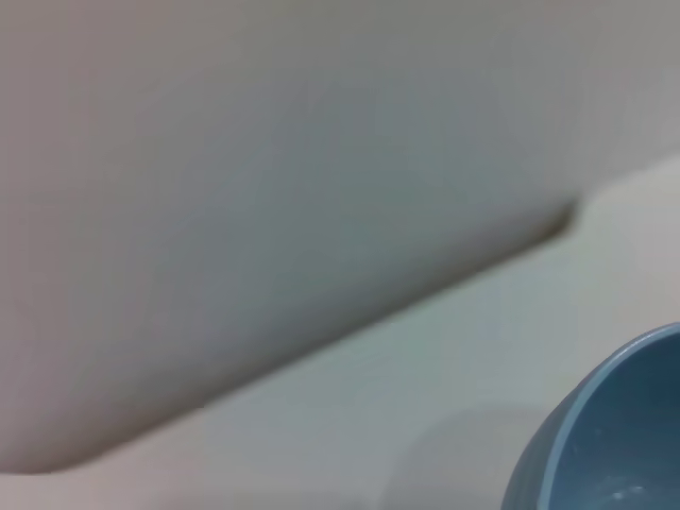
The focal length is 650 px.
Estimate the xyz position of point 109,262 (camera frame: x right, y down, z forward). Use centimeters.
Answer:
(-8.7, 0.2, 25.3)

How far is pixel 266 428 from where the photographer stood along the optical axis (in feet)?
1.02

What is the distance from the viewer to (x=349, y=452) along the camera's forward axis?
304mm

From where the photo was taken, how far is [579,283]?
1.279 feet

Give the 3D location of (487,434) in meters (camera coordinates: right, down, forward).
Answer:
(0.074, 0.085, 0.314)

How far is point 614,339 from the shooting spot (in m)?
0.36

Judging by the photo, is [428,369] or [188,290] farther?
[428,369]

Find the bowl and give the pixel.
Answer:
[616,436]

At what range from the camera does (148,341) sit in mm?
292

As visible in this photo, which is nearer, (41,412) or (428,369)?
(41,412)

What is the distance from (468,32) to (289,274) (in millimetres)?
136

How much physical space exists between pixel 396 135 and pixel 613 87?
5.99 inches

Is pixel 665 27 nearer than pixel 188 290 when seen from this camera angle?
No

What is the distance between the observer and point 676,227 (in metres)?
0.43

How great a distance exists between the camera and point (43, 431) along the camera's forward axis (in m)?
0.29

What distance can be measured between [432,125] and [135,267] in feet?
0.49

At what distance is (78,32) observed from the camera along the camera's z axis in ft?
0.64

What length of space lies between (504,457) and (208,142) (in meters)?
0.20
